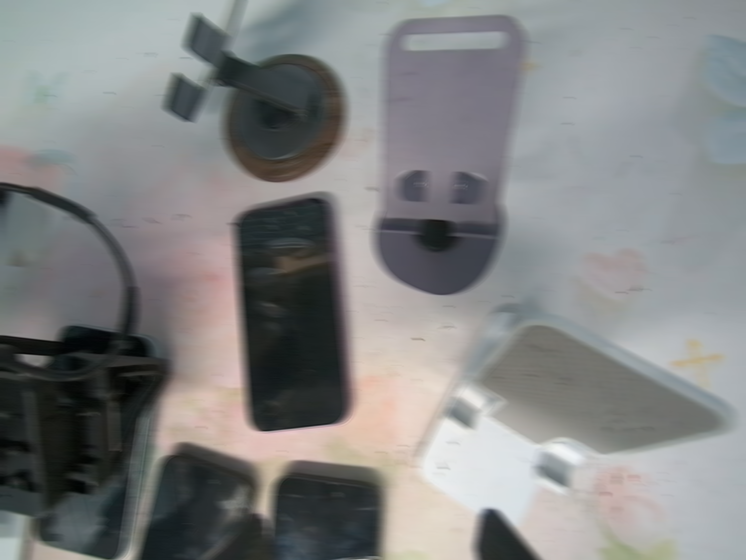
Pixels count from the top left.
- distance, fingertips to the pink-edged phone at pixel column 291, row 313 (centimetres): 17
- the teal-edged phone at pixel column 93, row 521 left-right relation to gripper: left
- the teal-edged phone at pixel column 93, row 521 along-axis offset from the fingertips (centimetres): 11
